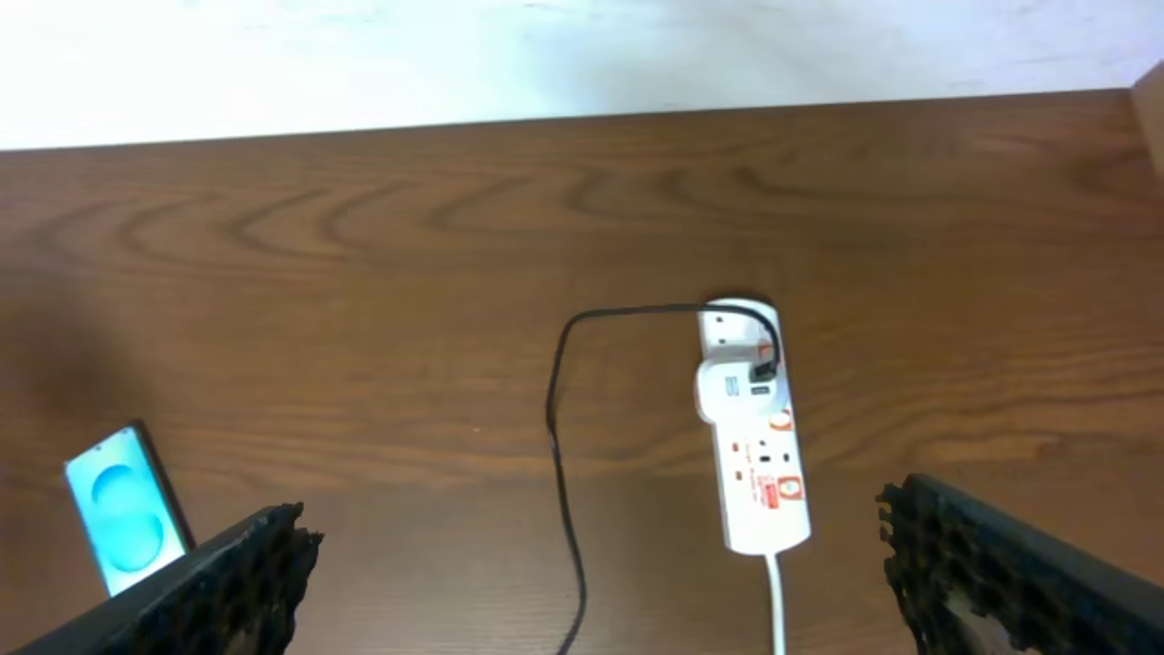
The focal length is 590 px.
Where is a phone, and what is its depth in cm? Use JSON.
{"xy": [122, 493], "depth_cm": 50.3}
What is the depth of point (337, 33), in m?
0.484
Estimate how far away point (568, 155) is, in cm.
58.6
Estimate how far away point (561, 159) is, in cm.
58.5
